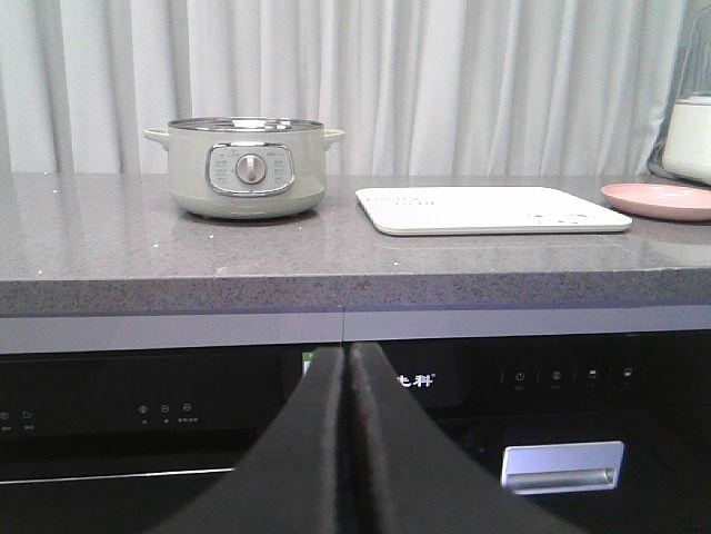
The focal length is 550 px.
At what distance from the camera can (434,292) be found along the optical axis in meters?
0.588

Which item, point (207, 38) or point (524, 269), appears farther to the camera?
point (207, 38)

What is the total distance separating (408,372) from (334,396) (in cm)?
55.1

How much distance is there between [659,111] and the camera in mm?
1285

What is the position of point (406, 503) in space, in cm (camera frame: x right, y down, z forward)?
(0.7, 3.0, 6.3)

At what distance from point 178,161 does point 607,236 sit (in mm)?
598

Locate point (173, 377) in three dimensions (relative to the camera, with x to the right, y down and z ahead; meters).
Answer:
(-0.184, 0.146, 0.598)

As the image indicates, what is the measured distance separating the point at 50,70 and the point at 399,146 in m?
0.748

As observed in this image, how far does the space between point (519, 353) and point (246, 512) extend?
0.615m

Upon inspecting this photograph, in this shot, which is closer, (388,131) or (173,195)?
(173,195)

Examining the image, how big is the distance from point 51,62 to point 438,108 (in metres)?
0.814

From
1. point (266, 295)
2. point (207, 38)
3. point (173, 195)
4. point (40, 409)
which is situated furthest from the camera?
point (207, 38)

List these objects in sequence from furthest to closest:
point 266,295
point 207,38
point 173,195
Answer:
point 207,38 → point 173,195 → point 266,295

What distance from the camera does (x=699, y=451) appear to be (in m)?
0.738

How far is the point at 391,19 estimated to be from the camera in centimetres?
116.6

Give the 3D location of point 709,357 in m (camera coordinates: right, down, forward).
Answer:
(0.461, 0.144, 0.695)

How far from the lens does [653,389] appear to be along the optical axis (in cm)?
70.2

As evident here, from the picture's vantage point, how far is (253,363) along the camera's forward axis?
602mm

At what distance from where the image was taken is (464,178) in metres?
1.232

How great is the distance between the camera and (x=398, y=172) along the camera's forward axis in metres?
1.265

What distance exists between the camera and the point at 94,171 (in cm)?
116.9

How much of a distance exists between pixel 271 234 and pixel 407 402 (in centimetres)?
63.3

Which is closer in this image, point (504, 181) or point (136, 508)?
point (136, 508)
